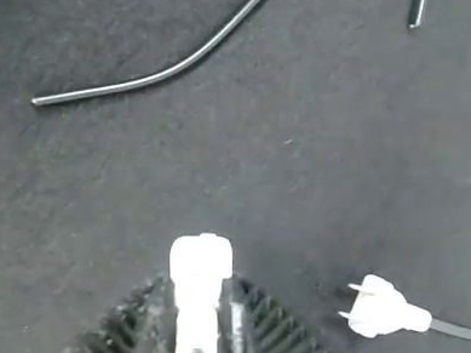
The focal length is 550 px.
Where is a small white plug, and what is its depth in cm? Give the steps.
Position in the image: (382, 312)
Edges: (366, 336), (399, 293)
Size in the image = √((399 - 366)² + (336 - 293)²) = 54 px
Physical size ≈ 2.3 cm
Distance = focal length × physical size / size in the image = 550 × 2.3 / 54 = 23.4 cm
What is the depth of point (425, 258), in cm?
23.6
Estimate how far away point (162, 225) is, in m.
0.195
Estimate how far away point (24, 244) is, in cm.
18.1
